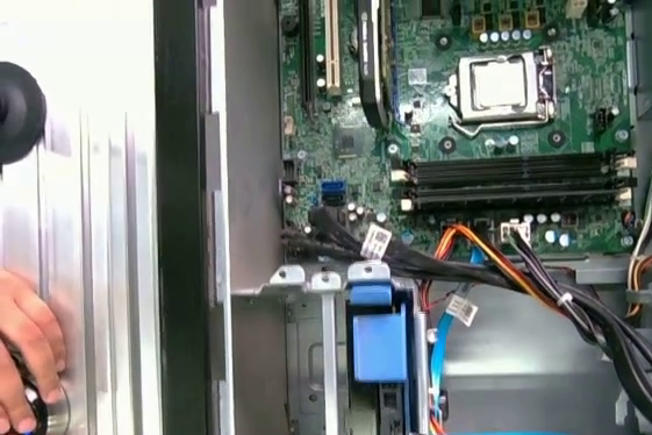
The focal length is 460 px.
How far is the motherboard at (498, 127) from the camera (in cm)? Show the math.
True span ≈ 24.6 cm
Edges: (282, 127), (632, 127)
Apparent span = 632 - 282 = 350 px
Depth = focal length * true span / apparent span = 460 * 24.6 / 350 = 32.3 cm
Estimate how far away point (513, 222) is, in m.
0.300
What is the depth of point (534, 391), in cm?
33.5
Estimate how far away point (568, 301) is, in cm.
26.1
